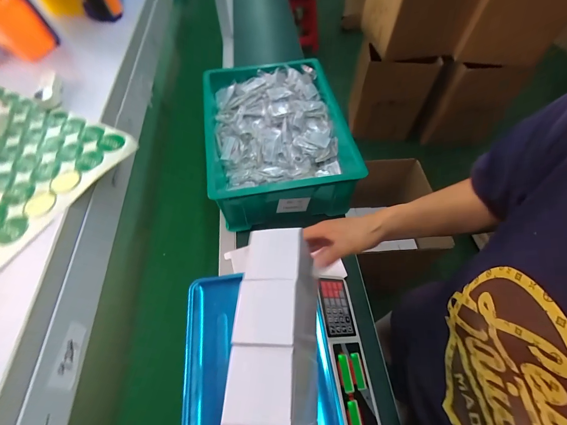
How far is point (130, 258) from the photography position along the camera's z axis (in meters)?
0.786

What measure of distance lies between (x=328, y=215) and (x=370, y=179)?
51.3cm

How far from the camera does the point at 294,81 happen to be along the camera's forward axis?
80.1 cm

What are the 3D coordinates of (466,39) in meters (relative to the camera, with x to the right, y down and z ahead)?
(0.977, -0.924, 1.423)

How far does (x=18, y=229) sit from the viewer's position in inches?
7.09

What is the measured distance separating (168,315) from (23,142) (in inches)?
27.55

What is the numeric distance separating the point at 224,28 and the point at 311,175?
1.102 metres

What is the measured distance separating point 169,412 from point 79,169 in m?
0.744

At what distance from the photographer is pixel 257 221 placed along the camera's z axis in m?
0.707

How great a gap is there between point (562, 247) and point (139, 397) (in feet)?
2.913

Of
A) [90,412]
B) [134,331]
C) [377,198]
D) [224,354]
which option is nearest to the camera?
[224,354]

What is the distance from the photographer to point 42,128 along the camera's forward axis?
0.235 metres

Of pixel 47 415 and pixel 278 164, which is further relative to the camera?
pixel 278 164

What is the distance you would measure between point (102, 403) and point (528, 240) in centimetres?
89.3

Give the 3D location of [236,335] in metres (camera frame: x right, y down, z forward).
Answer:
(-0.053, 0.137, 0.298)

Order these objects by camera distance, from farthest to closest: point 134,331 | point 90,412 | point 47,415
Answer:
point 134,331 → point 90,412 → point 47,415

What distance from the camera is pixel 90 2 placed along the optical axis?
12.99 inches

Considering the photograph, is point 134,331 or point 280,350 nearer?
point 280,350

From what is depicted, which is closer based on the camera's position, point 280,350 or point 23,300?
point 23,300

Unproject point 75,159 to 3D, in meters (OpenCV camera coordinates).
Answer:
(-0.167, -0.043, 0.214)

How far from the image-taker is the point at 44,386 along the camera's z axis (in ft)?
0.521

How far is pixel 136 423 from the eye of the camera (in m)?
0.646

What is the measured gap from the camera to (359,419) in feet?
1.488
